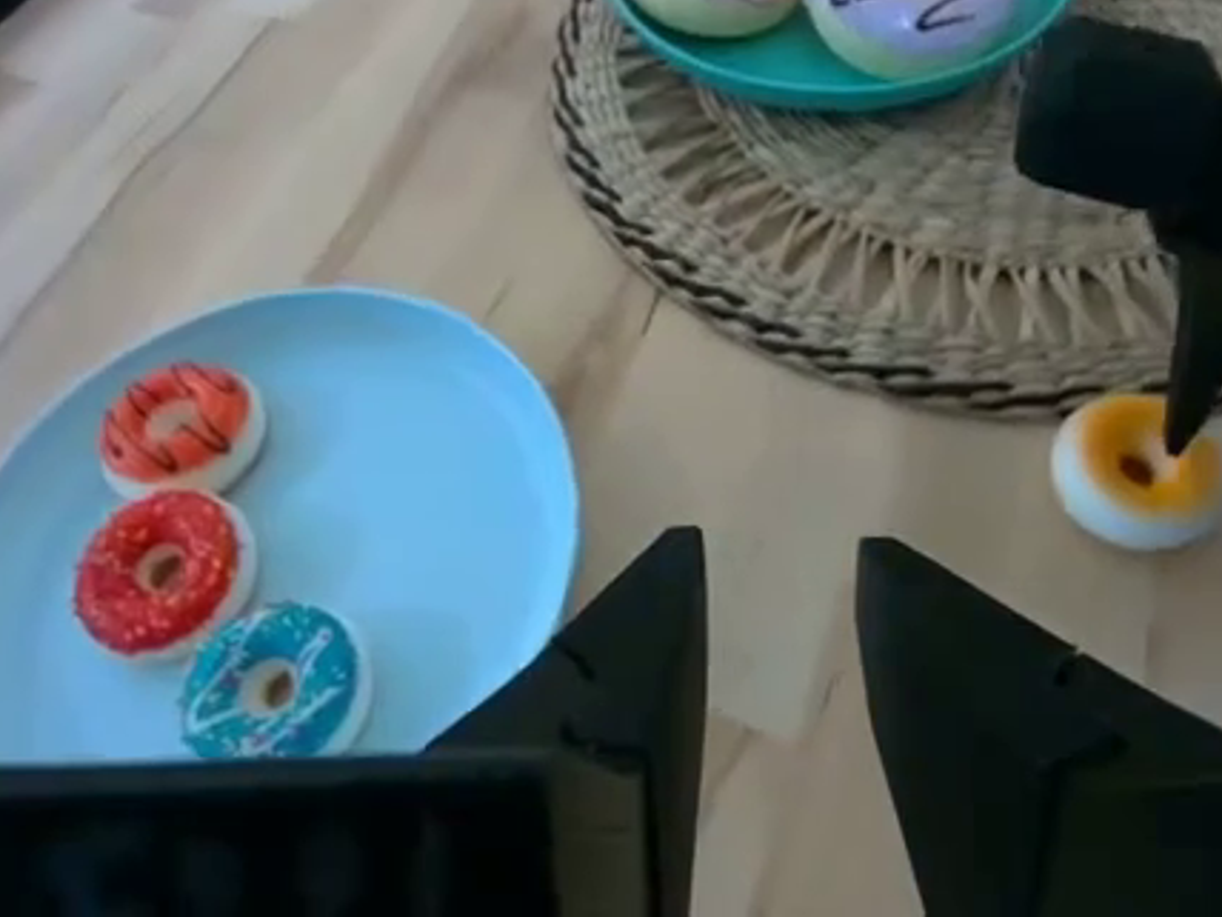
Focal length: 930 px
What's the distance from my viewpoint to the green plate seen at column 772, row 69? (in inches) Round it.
Approx. 15 inches

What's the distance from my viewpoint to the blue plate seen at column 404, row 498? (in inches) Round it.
Approx. 12 inches

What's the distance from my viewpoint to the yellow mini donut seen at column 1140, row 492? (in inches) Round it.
Approx. 11 inches

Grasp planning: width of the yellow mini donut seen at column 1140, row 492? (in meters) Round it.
Approx. 0.05 meters

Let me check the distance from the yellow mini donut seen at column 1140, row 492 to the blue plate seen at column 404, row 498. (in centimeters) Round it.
Approx. 23 centimeters

